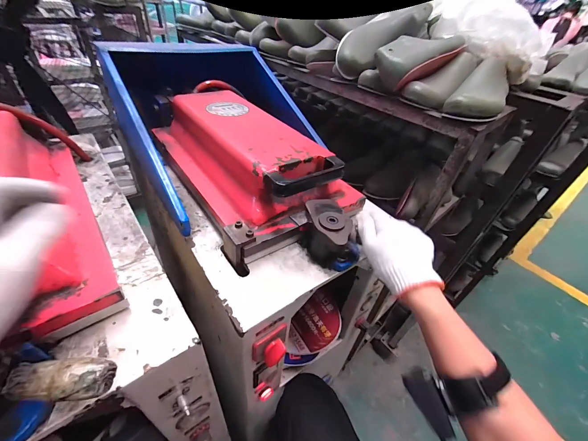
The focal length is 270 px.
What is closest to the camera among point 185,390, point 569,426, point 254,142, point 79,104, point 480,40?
point 185,390

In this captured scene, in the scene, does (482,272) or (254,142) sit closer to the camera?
(254,142)

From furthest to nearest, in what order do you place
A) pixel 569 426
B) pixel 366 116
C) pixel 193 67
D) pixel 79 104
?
pixel 79 104 → pixel 569 426 → pixel 366 116 → pixel 193 67

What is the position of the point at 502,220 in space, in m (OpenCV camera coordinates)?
(0.802, -0.001, 1.029)

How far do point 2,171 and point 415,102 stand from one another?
68.2 cm

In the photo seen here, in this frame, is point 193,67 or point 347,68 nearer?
point 347,68

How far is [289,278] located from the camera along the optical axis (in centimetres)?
43.1

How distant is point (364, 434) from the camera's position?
1.050 metres

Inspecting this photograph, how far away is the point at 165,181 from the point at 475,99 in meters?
0.556

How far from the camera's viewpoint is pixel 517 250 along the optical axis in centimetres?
203.9

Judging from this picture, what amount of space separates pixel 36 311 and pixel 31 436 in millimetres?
124

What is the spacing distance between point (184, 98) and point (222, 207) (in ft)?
1.143

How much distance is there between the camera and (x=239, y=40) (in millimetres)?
871

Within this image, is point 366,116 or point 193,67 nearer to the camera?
point 193,67

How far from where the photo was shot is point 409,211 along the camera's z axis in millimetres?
623

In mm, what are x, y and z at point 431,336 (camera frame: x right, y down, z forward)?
(171, 145, 334)

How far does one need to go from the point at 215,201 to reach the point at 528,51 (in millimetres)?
740

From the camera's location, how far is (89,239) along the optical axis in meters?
0.392

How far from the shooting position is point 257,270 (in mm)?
438

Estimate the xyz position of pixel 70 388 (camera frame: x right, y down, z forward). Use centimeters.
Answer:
(-19.8, 14.9, 23.8)

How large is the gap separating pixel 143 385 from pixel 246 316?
14.2cm

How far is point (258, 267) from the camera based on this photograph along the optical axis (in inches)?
17.44

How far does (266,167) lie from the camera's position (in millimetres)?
435
